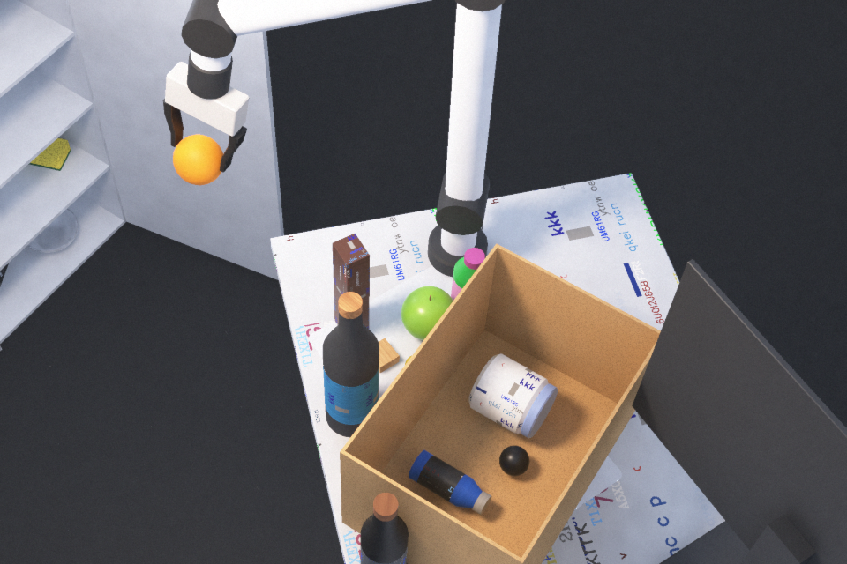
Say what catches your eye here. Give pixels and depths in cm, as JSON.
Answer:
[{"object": "ball", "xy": [514, 460], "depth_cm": 172.4}, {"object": "jar", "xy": [513, 396], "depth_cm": 173.0}]

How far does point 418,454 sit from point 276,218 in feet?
3.79

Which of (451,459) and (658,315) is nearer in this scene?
(451,459)

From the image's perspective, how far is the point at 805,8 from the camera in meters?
3.63

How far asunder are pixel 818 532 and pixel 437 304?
0.65 metres

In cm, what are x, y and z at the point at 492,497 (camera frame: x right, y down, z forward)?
(9.7, 30.1, 173.5)

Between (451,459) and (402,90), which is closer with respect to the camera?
(451,459)

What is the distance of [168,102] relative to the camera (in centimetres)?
178.4

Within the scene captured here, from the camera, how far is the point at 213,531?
266.1 cm

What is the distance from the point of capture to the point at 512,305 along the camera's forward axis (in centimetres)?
179.4

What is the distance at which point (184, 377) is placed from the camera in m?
2.87

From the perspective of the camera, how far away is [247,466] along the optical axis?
9.020 ft

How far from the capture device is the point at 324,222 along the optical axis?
3129 mm

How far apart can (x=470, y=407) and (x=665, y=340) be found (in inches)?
14.62

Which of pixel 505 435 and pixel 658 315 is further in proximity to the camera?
pixel 658 315

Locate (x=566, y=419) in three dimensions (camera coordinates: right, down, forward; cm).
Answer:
(20.9, 20.0, 180.9)

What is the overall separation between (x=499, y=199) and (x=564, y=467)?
486mm

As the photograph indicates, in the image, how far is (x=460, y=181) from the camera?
177.2cm
